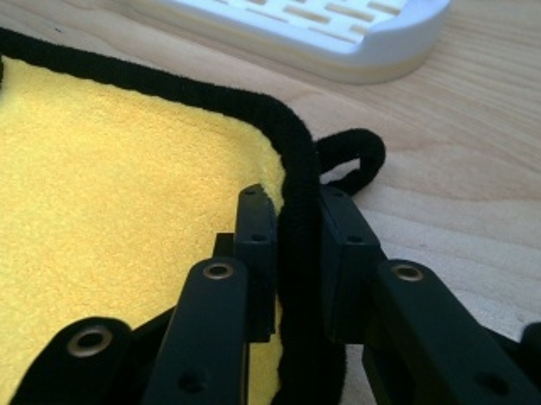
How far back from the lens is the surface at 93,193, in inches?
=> 4.4 inches
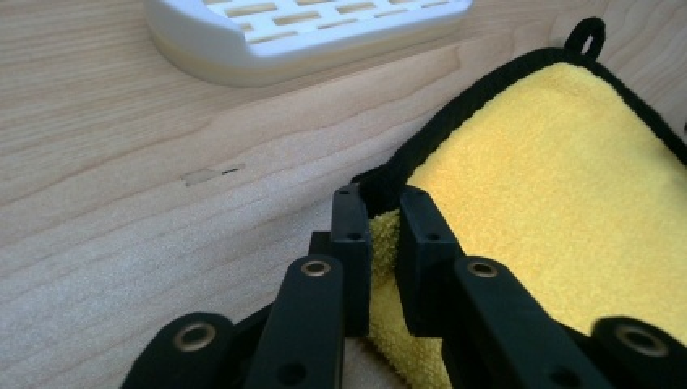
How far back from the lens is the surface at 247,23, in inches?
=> 5.3 inches
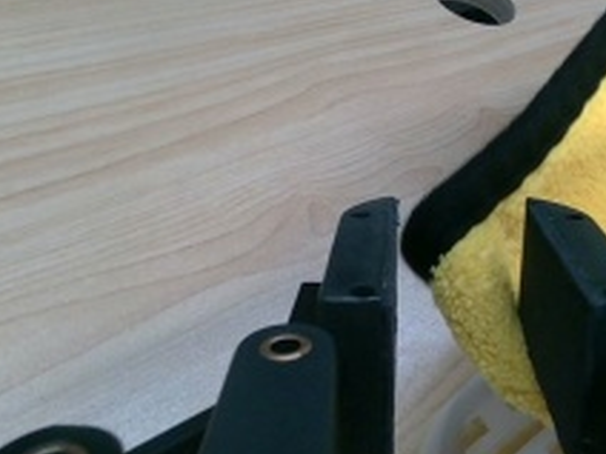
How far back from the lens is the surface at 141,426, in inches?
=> 6.7 inches
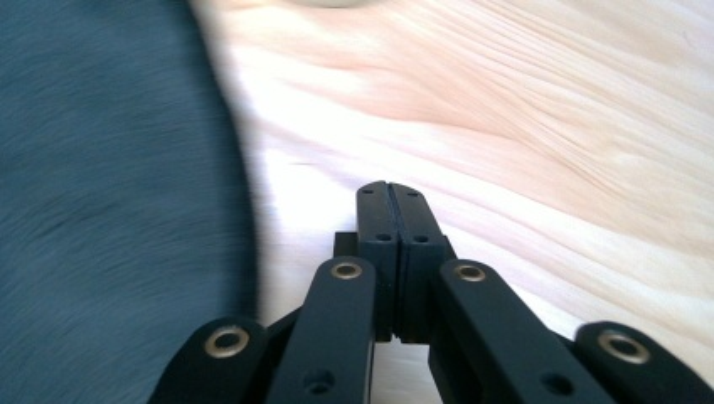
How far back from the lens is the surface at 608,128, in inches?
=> 5.8 inches
